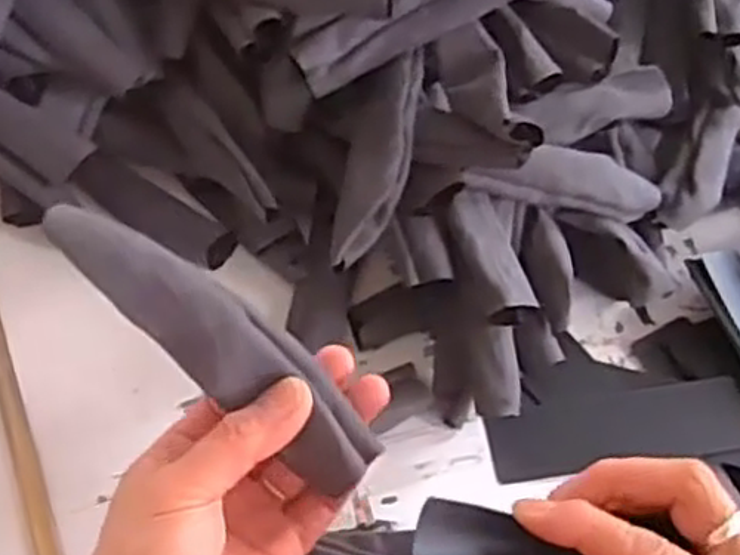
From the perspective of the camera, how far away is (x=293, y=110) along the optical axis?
58.0 cm

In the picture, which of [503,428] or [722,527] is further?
[503,428]

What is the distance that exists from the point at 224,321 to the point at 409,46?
0.276 m

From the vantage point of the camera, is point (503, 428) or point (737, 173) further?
point (737, 173)

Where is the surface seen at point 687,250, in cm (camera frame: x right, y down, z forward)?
(21.5, -1.8, 65.6)

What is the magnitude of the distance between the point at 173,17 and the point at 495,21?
0.197 metres

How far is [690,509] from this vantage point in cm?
32.9

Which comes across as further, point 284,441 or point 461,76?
point 461,76

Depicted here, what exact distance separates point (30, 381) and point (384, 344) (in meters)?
0.217

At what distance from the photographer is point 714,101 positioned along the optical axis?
65.2 centimetres

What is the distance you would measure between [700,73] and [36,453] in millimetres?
493

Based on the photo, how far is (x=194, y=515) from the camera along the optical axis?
12.98 inches

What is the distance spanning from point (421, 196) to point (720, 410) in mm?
219

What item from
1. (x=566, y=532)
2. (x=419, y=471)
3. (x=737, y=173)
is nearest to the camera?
(x=566, y=532)

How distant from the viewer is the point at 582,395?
0.592 metres

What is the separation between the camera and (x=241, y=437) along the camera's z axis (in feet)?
1.114

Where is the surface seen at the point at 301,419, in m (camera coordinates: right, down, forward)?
(-0.025, 0.051, 0.347)

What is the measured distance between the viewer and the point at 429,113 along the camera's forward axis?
1.877 feet

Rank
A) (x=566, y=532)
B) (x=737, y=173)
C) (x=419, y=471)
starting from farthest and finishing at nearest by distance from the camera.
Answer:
(x=737, y=173)
(x=419, y=471)
(x=566, y=532)

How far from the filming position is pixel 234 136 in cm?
60.6

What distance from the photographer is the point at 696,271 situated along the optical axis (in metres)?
0.595

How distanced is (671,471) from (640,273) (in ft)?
0.915

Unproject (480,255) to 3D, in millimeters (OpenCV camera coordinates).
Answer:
(62, -13, 545)
